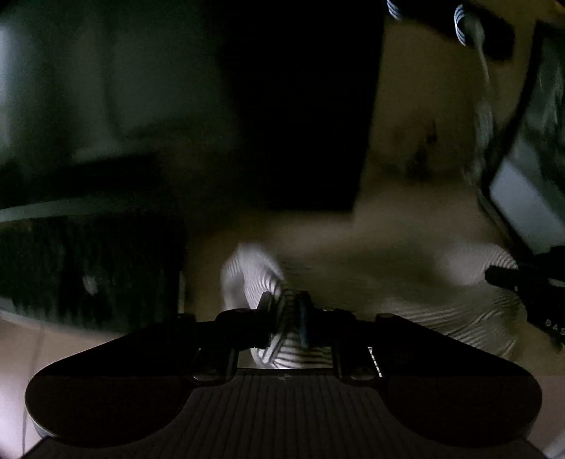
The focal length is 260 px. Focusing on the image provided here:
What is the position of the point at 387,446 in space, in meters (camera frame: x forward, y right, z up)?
(0.036, 0.021, -0.040)

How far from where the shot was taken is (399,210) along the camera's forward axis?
1.290 feet

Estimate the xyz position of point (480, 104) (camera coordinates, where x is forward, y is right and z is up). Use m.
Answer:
(0.347, 0.375, 0.245)

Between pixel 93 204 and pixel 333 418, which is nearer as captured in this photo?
pixel 333 418

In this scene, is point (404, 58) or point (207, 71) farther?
point (404, 58)

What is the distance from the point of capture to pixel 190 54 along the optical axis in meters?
0.170

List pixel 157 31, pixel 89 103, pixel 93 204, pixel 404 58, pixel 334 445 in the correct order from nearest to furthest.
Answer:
pixel 334 445 → pixel 157 31 → pixel 89 103 → pixel 93 204 → pixel 404 58

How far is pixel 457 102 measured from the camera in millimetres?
360

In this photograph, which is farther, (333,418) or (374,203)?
(374,203)

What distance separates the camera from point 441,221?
1.258 feet

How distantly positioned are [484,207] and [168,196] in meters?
0.545

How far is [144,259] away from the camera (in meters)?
0.262

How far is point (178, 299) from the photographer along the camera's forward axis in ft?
0.824

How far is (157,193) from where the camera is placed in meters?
0.256

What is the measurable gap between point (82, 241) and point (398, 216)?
17.39 inches

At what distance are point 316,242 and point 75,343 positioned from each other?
32.4cm

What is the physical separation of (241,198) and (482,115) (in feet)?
1.538

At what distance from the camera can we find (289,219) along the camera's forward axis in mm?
366

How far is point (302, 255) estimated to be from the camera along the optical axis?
1.064 ft

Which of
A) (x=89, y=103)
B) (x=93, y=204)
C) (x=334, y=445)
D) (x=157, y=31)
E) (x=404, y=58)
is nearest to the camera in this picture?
(x=334, y=445)

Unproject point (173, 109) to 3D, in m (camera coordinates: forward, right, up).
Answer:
(0.201, -0.092, 0.110)

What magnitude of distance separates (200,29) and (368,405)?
240 millimetres

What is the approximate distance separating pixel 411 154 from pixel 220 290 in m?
0.406
